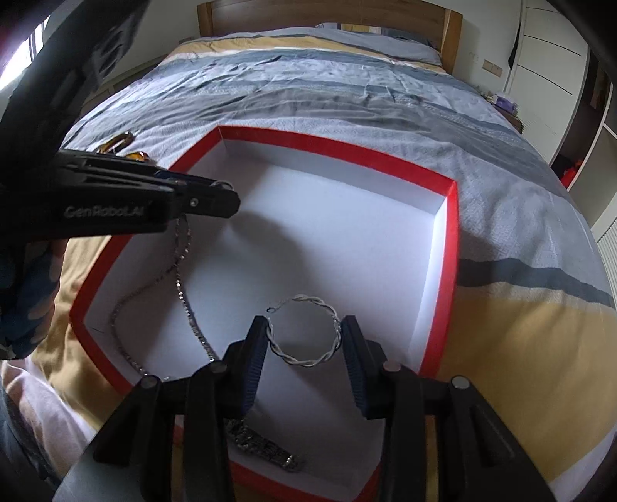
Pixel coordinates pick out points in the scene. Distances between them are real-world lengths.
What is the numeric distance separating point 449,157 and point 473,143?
0.373 ft

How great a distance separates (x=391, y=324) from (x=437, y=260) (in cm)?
5.0

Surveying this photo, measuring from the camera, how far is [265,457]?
90 mm

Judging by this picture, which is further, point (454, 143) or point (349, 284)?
point (454, 143)

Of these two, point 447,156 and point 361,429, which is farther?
point 447,156

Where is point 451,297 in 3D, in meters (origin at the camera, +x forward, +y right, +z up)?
(0.096, 0.069, -0.018)

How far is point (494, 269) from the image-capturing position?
0.137 meters

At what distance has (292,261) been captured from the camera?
0.499 ft

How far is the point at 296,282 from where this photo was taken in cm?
14.4

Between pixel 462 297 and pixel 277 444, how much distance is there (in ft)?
0.465

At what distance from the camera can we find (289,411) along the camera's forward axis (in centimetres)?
10.6

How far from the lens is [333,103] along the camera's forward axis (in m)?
0.304

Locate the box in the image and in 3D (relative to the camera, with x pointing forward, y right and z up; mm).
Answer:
(449, 247), at (117, 82, 7)

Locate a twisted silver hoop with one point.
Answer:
[305,332]

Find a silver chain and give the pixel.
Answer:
(179, 282)

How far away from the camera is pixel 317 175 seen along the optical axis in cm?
18.8

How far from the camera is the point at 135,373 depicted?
0.366 feet

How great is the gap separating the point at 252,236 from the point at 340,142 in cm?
9.3

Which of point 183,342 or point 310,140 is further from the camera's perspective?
point 310,140

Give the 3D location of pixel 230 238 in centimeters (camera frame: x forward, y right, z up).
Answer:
(16.4, -5.4, 1.5)

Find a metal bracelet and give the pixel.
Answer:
[266, 450]
